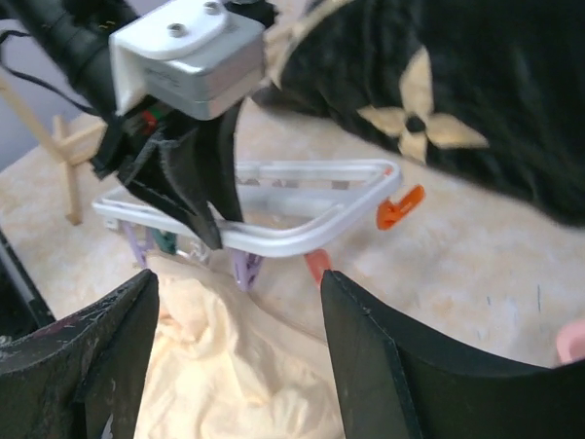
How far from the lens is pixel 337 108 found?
0.510 meters

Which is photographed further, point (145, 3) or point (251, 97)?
point (145, 3)

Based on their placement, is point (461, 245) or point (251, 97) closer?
point (461, 245)

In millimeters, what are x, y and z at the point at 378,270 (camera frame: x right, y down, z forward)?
(83, 50, 424)

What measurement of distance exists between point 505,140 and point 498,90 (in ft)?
0.166

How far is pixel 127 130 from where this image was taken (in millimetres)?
206

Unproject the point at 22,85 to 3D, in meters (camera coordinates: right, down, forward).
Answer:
(-0.467, -0.233, 0.682)

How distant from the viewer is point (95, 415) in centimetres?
8.3

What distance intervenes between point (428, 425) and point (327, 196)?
0.239 meters

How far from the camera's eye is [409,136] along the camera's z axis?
0.475 metres

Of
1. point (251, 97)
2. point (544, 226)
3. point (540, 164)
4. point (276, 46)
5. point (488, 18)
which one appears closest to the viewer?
point (488, 18)

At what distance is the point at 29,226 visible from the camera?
1.869ft

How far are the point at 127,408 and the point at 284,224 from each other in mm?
258

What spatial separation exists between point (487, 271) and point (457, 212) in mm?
71

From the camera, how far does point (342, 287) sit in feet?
0.404

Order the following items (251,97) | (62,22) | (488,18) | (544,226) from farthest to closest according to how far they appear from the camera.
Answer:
(251,97)
(544,226)
(488,18)
(62,22)

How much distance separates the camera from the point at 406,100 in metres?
0.445

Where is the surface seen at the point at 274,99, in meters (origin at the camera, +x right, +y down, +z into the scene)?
(-0.025, -0.158, 0.556)

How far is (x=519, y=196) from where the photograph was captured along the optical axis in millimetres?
430

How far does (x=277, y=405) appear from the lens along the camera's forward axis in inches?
13.74

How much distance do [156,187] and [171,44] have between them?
12.6 cm

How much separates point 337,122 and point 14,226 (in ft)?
1.587

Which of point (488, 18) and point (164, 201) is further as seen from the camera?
point (488, 18)
